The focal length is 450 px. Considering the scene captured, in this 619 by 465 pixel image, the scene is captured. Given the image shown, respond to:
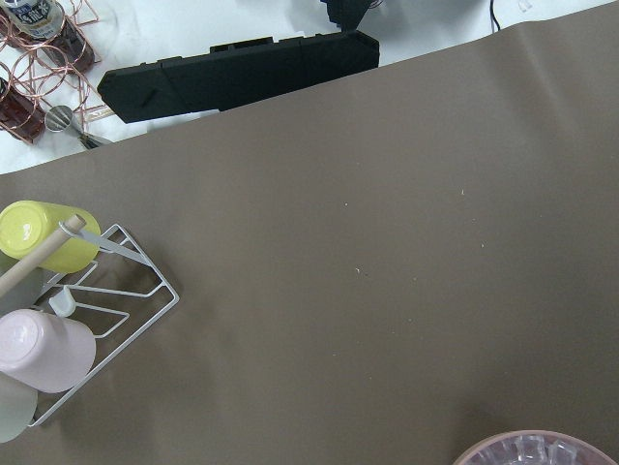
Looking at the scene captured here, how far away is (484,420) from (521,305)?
0.139 meters

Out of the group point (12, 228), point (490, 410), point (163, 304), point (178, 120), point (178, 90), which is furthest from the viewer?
point (178, 120)

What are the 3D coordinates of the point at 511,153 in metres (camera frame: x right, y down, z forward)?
(0.258, -0.104, 0.576)

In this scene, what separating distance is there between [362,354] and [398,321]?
5.9cm

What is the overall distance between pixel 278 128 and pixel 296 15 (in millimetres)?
284

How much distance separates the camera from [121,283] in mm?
575

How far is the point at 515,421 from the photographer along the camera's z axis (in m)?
0.500

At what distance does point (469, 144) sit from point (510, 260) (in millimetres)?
156

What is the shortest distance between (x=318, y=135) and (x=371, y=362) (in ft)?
0.982

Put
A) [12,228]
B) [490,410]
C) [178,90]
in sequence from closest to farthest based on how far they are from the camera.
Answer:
[12,228] → [490,410] → [178,90]

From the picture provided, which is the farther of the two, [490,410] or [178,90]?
[178,90]

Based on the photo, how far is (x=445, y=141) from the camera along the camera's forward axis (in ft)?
1.924

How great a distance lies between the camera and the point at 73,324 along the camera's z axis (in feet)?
1.520

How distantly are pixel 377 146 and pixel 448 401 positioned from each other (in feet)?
1.060

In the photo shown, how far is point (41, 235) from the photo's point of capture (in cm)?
42.6

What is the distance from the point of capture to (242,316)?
55.3 cm

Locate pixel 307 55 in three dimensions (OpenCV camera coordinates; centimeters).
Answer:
(-0.4, -24.0, 60.3)

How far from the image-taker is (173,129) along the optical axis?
621 millimetres

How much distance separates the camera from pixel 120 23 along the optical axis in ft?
2.608

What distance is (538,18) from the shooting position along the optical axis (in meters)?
0.735

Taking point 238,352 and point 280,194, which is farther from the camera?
point 280,194

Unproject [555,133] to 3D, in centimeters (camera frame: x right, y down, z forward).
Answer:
(31.6, -13.1, 57.7)

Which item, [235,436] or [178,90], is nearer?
[235,436]
